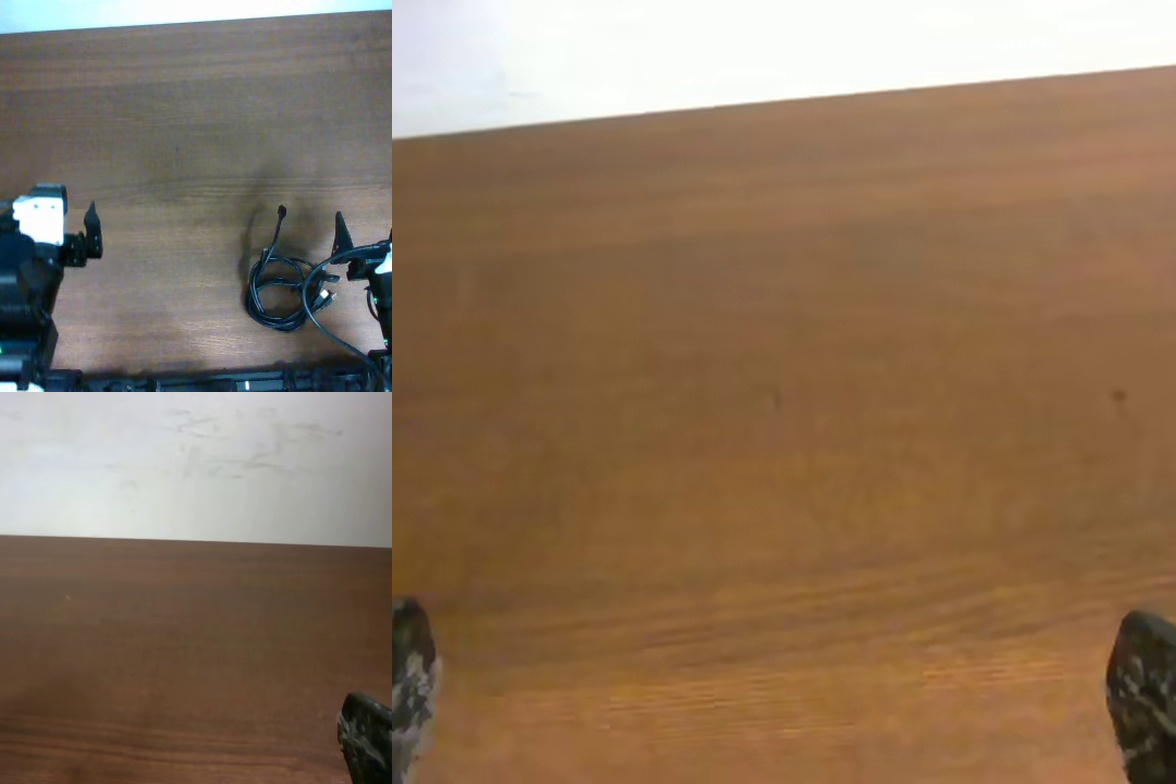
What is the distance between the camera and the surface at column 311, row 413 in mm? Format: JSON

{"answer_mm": 529}

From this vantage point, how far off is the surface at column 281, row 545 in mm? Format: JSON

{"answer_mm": 628}

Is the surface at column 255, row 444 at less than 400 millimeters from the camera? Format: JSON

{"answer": false}

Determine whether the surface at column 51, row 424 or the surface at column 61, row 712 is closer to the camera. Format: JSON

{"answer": "surface at column 61, row 712"}

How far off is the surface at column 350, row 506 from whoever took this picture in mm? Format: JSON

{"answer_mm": 602}

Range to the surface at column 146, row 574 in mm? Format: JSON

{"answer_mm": 512}

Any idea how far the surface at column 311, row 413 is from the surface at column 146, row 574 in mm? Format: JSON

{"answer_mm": 338}

